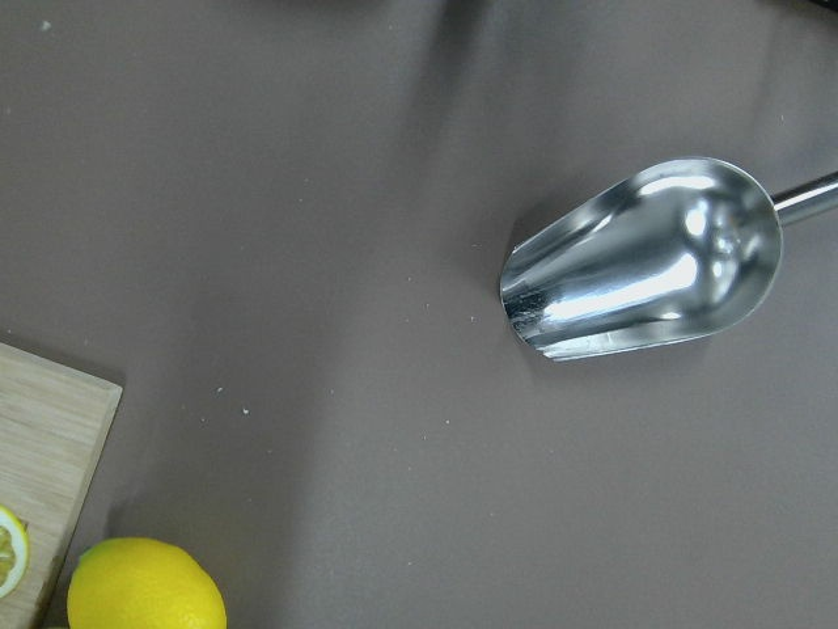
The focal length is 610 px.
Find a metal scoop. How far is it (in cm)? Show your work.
Pixel: (668, 258)
Opposite edges: (500, 286), (781, 230)
Span in the image = √((781 − 500)² + (286 − 230)²) = 287 px
Physical span ≈ 15.0 cm
Distance = focal length × physical span ÷ span in the image = 610 × 15.0 ÷ 287 = 31.9 cm
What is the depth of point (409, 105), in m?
0.353
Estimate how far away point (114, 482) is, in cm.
34.9
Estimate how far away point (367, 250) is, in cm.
35.3
